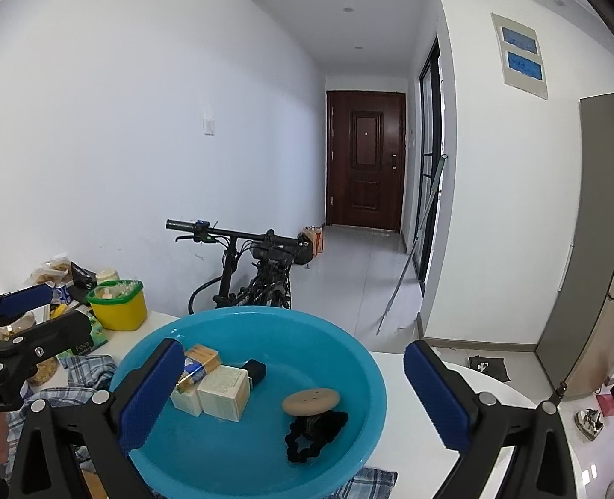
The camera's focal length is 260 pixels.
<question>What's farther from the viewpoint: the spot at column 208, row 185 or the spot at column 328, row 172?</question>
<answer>The spot at column 328, row 172.</answer>
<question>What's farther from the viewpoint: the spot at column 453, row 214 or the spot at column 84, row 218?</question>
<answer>The spot at column 453, row 214.</answer>
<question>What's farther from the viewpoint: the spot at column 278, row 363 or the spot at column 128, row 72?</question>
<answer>The spot at column 128, row 72.</answer>
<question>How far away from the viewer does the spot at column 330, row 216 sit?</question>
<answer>13.9 ft.</answer>
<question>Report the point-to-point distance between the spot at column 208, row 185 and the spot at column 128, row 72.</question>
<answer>2.4 ft.</answer>
